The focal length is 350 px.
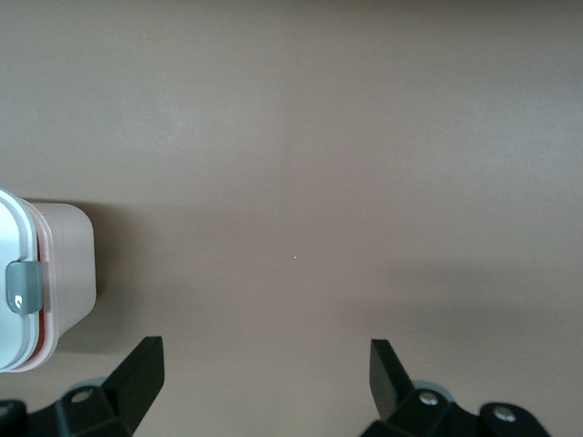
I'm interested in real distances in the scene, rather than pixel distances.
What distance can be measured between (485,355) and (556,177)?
0.305 m

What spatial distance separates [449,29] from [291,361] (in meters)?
0.579

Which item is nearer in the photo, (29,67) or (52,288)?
(52,288)

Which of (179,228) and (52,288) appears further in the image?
(179,228)

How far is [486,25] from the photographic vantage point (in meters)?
0.520

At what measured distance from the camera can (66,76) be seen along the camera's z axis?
55.7 centimetres

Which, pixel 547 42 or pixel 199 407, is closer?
pixel 547 42

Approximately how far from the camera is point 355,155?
550 mm

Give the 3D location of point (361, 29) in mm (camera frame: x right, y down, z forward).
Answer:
(102, -288, 529)

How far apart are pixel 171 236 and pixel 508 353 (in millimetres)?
585

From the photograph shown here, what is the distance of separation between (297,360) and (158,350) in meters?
0.474

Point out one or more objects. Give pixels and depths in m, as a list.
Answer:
- box (68,264): 0.496 m

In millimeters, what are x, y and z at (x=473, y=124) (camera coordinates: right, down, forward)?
(275, -147, 536)

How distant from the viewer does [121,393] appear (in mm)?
115

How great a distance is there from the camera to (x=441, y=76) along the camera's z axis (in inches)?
20.89

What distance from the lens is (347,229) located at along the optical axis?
563mm

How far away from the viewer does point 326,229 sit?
1.853 feet

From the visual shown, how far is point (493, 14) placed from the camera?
0.518m
